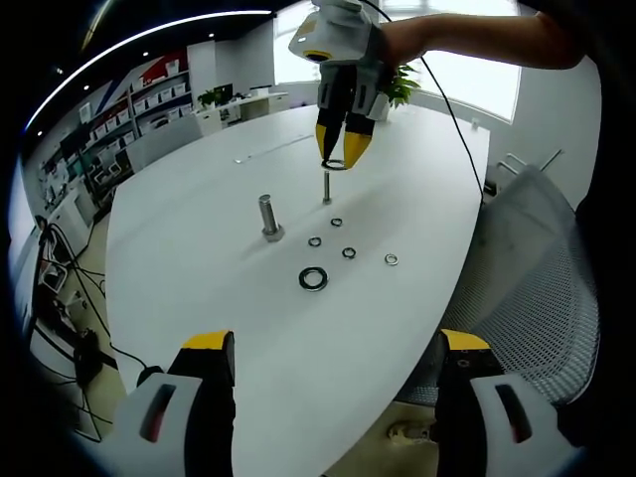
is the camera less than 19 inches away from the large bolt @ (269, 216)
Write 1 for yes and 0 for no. 1
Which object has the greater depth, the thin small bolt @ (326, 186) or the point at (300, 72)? point at (300, 72)
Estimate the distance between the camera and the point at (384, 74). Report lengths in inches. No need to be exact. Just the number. 6
